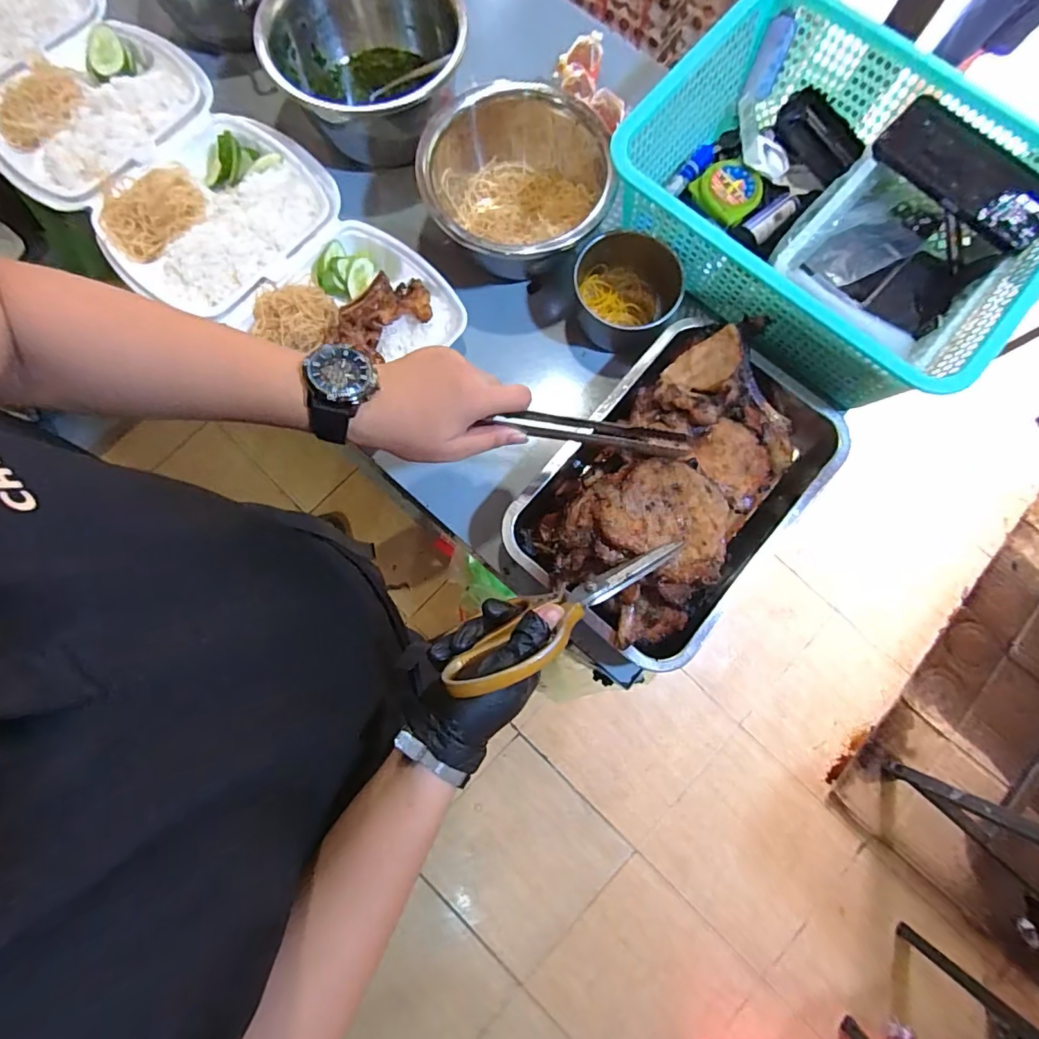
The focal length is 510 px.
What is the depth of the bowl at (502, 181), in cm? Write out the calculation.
Opposite edges: (514, 81), (514, 281)
Physical size ~ 20.9 cm
Size in pixels = 281 - 81 = 200 px
Depth = focal length * physical size / size in pixels = 510 * 20.9 / 200 = 53.3 cm
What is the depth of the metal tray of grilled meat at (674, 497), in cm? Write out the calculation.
Opposite edges: (809, 392), (580, 650)
Physical size ~ 32.3 cm
Size in pixels = sqrt((809 - 580)**2 + (650 - 392)**2) = 345 px
Depth = focal length * physical size / size in pixels = 510 * 32.3 / 345 = 47.7 cm
